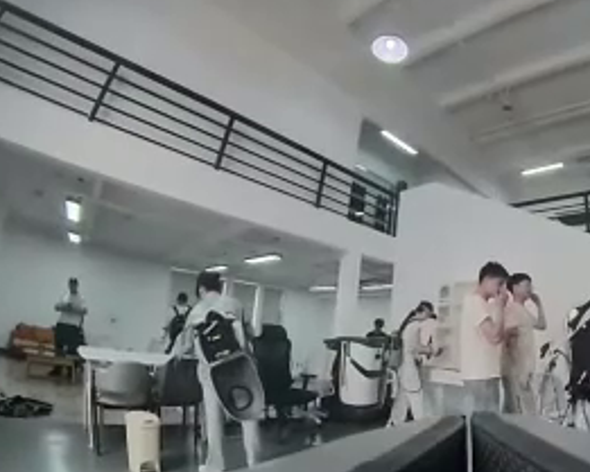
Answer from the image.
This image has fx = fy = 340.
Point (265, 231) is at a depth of 476 cm.
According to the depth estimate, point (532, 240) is 334 cm from the camera.
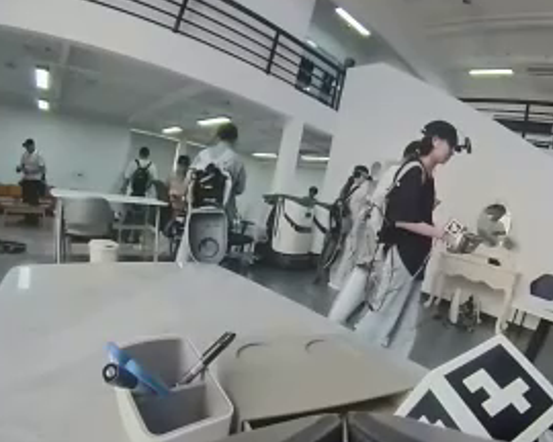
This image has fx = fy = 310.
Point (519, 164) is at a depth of 294 cm.
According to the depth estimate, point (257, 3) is 426 cm from the camera.
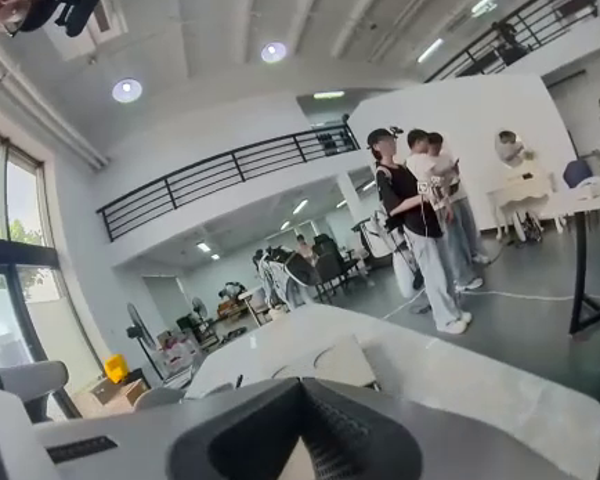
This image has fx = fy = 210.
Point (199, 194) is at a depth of 410 cm.
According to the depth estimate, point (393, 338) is 43 cm from the camera.
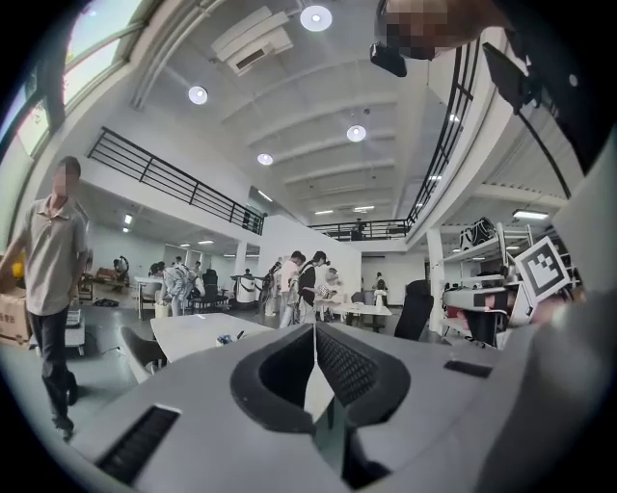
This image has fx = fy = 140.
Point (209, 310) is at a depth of 324 cm.
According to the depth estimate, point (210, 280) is 339 cm from the camera.
